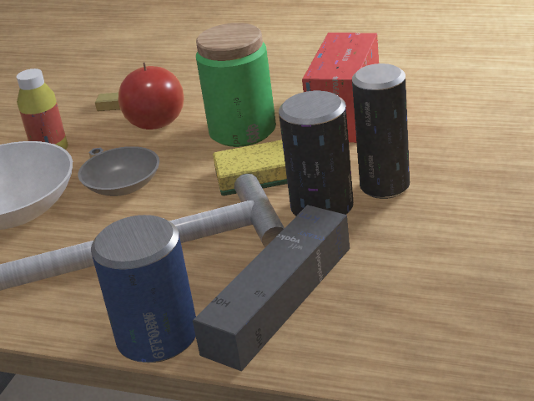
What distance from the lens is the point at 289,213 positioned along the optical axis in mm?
979

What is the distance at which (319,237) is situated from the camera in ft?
2.837

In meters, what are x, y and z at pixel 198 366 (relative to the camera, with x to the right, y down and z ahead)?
(-0.059, 0.142, 0.799)

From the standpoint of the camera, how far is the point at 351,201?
96.2cm

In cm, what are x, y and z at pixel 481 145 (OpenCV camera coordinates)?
(24.1, -6.1, 104.7)

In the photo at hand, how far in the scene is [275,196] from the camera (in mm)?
1009

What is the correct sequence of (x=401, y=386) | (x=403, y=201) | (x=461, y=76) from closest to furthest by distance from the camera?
(x=401, y=386)
(x=403, y=201)
(x=461, y=76)

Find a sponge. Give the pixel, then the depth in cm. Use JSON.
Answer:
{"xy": [251, 163], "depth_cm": 102.4}

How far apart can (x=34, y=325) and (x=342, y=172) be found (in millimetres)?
331

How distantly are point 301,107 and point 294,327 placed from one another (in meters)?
0.220

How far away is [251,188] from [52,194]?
0.211 m

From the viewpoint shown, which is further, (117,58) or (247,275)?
(117,58)

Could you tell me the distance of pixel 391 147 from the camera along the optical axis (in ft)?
3.095

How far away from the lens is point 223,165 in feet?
3.368

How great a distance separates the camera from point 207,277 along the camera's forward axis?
2.961ft

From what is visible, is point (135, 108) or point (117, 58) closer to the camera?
point (135, 108)

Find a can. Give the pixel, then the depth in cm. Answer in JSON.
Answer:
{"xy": [316, 151], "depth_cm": 90.5}

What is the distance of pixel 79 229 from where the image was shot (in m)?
1.001

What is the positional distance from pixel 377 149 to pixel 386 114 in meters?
0.041
